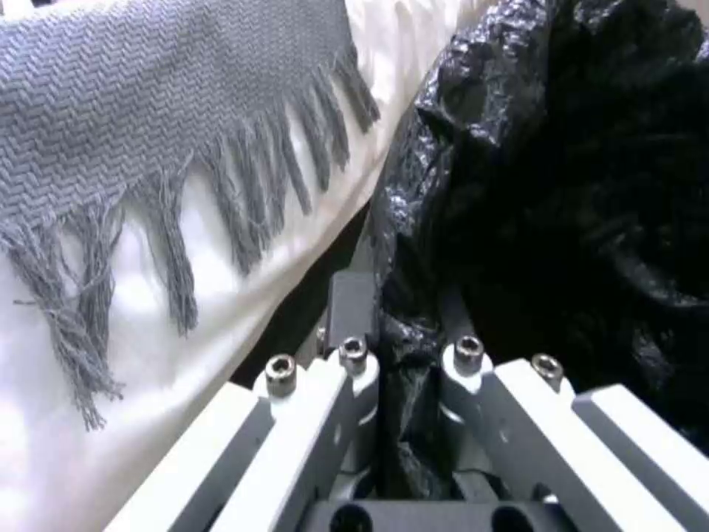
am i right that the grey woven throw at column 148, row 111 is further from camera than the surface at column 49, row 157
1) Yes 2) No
1
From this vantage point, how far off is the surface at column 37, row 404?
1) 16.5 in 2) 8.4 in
2
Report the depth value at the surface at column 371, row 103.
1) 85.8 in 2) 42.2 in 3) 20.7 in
3
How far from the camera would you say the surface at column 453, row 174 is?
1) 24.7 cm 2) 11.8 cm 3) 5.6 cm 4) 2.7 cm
2
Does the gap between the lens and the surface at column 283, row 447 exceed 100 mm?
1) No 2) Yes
1
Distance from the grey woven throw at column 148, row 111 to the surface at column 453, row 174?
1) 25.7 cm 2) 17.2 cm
1
